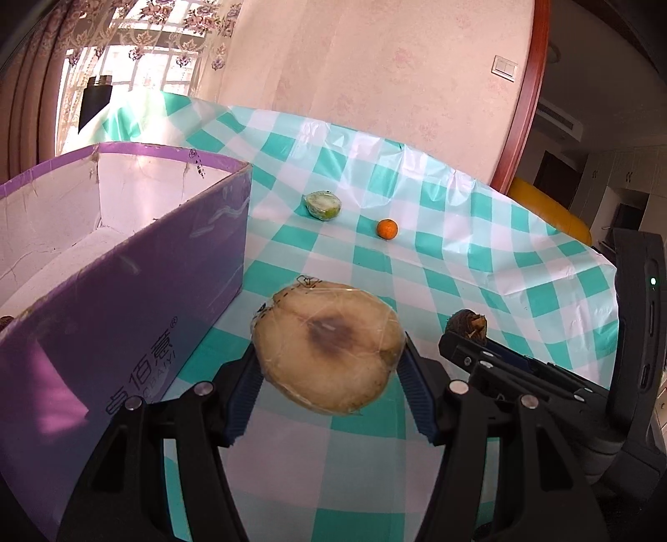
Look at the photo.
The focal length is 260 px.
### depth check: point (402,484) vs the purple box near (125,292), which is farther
point (402,484)

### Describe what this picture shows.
A robot gripper holds a round, pale brown item over a covered table, with an open box to the left and a few small items further back.

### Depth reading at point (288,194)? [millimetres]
430 millimetres

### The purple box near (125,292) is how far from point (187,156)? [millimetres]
184 millimetres

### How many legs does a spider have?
Eight legs

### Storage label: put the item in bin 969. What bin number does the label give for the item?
The label says the item goes in bin 969.

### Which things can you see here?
There is an open box, a checked cloth, a round pale brown item in a gripper, a small orange fruit, a green wrapped item, a dark bottle and a curtained window.

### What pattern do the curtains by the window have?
Flowers

